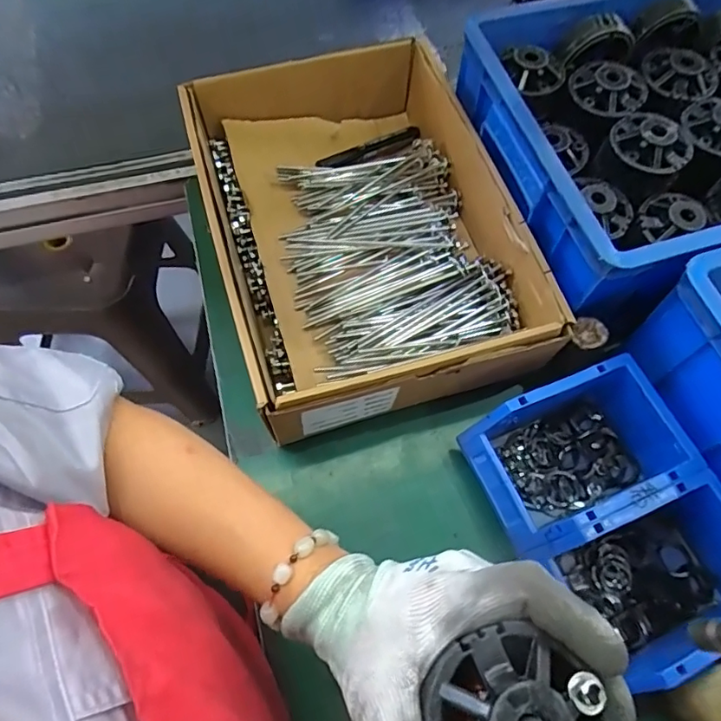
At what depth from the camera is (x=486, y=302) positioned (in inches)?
19.10

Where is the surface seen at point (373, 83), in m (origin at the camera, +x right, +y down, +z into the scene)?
(0.015, -0.308, 0.587)

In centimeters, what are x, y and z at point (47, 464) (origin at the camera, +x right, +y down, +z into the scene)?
(-16.0, 5.3, 27.1)

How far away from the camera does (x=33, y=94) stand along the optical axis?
0.71 m

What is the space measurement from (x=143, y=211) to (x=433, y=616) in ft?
1.91

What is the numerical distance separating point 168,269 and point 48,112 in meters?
0.54

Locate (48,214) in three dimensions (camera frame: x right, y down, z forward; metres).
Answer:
(-0.360, -0.169, 0.610)

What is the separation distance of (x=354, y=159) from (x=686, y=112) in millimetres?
320

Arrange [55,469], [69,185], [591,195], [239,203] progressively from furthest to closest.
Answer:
1. [69,185]
2. [239,203]
3. [591,195]
4. [55,469]

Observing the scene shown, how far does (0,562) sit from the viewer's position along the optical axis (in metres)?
0.20

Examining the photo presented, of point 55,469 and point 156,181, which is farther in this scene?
point 156,181

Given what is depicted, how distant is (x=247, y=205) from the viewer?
21.00 inches

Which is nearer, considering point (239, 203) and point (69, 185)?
point (239, 203)

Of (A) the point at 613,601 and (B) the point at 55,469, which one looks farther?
(A) the point at 613,601

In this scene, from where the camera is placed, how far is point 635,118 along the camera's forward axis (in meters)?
0.49

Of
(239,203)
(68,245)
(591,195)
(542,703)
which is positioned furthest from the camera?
(68,245)

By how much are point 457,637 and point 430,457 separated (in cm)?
27.2

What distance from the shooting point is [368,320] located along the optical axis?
47.1 cm

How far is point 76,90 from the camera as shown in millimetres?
724

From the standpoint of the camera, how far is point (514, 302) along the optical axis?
490 millimetres

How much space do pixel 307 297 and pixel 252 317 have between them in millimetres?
73

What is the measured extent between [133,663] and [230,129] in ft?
1.72

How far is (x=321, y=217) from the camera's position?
1.718 ft
